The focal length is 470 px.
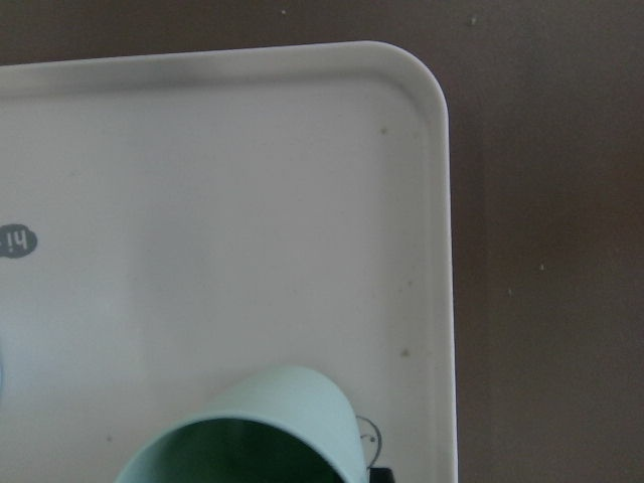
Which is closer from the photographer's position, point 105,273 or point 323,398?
point 323,398

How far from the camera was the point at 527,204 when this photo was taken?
0.648 ft

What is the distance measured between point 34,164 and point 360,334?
17.3cm

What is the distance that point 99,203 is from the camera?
0.711 feet

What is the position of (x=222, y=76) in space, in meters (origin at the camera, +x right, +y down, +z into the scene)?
(-0.045, -0.074, 0.211)

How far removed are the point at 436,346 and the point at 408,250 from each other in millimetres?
43

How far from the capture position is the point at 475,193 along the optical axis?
0.656ft

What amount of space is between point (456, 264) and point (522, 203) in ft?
0.124

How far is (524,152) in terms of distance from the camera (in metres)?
0.198

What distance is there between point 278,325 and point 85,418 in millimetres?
100

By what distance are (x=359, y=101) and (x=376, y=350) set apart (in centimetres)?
10.9

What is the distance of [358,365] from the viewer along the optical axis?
20.1 cm

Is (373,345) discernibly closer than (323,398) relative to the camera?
No

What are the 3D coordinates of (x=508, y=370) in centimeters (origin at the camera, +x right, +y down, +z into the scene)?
(7.8, 5.5, 19.6)

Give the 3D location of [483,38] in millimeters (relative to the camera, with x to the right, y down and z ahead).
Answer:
(70, -87, 202)

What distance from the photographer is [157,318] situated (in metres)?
0.212

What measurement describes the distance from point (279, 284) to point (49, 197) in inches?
4.62

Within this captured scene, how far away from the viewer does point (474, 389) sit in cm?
19.7

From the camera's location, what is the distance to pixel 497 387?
7.72 inches

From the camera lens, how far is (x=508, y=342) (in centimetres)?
19.6

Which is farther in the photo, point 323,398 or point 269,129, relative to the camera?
point 269,129
